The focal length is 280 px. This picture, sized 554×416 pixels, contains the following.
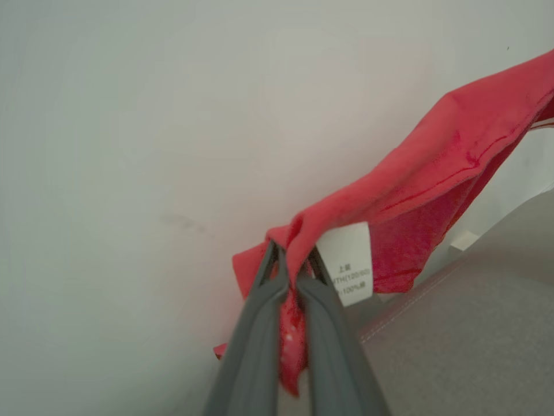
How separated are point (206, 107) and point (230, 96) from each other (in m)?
0.020

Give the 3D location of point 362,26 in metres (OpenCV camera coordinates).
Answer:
(0.073, -0.155, 0.237)

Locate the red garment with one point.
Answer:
(434, 168)

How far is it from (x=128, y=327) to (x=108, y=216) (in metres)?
0.105

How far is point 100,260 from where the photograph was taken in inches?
8.21

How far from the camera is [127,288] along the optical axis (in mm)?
228

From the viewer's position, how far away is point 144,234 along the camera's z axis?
217 millimetres

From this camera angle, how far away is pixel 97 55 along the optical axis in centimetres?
16.0

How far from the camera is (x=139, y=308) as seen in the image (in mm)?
241

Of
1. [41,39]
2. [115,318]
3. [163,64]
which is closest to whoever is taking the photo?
[41,39]

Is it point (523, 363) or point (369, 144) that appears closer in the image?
point (523, 363)

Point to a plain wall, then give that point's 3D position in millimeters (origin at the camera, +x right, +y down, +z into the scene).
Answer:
(89,145), at (-117, -39, 176)

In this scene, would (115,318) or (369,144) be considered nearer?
(115,318)

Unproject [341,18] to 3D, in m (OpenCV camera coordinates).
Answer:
(0.052, -0.154, 0.225)

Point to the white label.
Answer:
(349, 262)

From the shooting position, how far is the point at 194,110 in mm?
199

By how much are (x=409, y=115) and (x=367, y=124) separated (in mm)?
64

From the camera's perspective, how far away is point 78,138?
17.2 centimetres

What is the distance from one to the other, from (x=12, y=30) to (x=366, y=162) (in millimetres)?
289

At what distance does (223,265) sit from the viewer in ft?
0.874
